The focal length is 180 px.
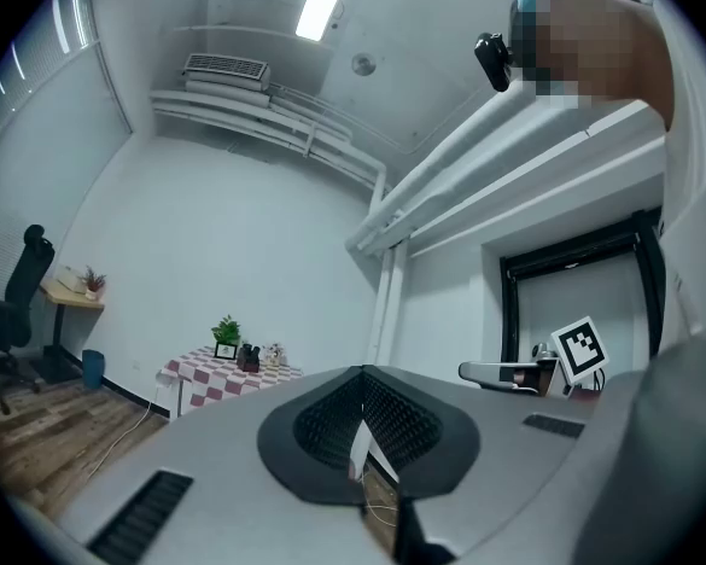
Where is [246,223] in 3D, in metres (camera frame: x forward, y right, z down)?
(1.484, -0.962, -0.526)

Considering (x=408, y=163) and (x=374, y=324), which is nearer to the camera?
(x=374, y=324)

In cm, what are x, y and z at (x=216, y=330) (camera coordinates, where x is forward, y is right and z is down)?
(112.9, -98.4, 34.4)

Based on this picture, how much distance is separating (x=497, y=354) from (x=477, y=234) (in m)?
0.77

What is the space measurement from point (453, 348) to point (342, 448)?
114.8cm

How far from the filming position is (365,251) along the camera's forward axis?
6.143ft

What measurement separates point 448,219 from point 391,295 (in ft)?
2.35

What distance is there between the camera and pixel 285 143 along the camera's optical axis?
1.48 meters

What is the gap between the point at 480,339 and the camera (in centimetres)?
82.8

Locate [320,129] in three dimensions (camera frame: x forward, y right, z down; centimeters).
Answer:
(136.2, -30.8, -139.1)

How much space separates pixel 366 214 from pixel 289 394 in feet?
7.05

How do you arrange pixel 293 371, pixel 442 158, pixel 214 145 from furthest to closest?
pixel 214 145
pixel 293 371
pixel 442 158

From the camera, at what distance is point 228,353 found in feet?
3.58

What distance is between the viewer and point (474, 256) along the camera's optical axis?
102.1 centimetres

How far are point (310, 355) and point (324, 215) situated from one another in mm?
1367

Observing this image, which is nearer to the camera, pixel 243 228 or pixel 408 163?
pixel 243 228

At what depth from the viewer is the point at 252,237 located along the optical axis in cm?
149.1

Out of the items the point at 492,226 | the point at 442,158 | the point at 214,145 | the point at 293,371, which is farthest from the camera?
the point at 214,145

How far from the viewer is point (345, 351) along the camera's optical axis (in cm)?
165.2

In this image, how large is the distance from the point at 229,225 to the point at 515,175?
2.14 meters

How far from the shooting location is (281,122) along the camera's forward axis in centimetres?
126.6

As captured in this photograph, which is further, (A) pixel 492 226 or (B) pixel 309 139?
(B) pixel 309 139

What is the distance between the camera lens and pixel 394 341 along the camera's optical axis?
4.877ft
